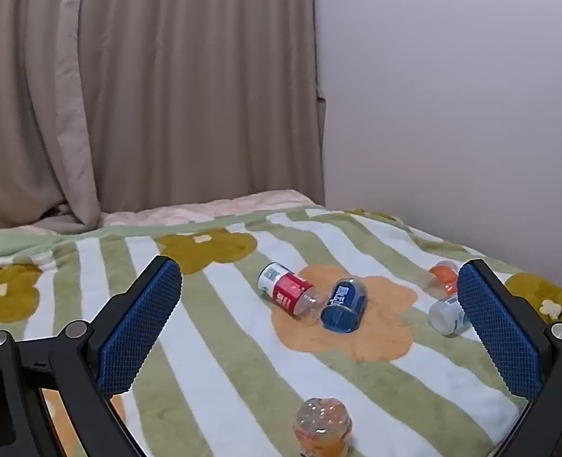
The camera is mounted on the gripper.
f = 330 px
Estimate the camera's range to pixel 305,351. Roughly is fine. 52 cm
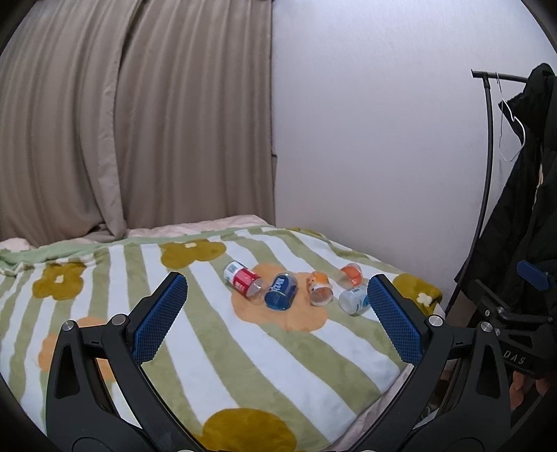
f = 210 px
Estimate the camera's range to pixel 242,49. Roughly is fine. 107 cm
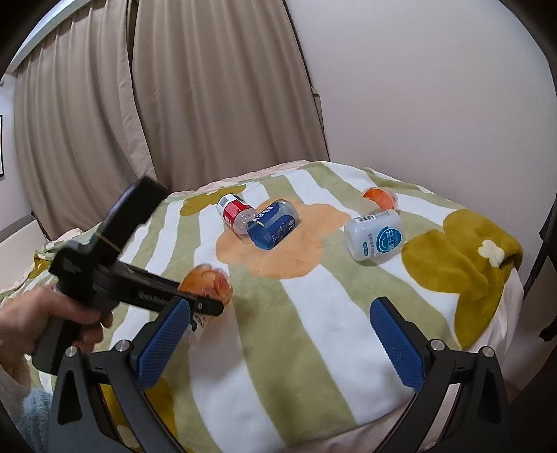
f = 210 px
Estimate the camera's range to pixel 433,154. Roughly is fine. 50 cm
